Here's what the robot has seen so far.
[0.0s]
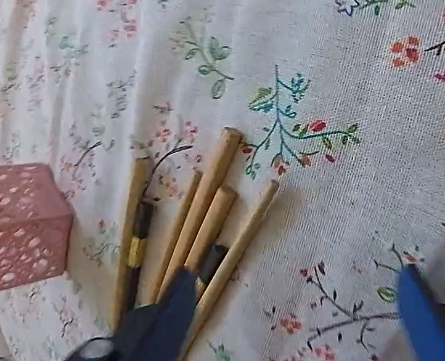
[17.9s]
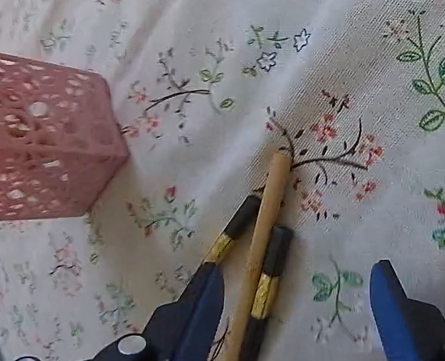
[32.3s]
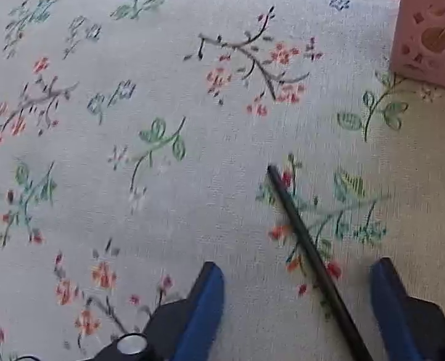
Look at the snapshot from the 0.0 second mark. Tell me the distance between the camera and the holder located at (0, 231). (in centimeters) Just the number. 22.8
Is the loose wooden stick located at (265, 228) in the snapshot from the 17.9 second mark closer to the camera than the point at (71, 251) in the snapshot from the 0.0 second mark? Yes.
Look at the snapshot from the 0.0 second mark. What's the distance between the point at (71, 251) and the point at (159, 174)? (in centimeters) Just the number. 13.4
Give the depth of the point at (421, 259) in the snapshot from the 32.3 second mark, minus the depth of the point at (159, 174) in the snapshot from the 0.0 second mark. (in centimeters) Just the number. -8.8
